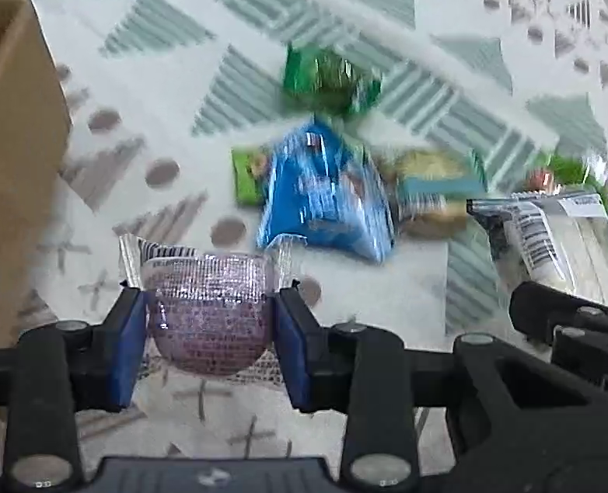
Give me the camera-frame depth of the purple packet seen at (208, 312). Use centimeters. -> 14.7 cm.
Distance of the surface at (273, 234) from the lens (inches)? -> Approximately 10.2 in.
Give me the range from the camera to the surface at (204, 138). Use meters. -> About 0.304 m.
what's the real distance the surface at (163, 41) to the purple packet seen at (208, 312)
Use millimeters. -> Approximately 250 mm.
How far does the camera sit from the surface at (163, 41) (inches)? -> It's 13.4 in away.
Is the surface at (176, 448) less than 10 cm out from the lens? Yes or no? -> No.
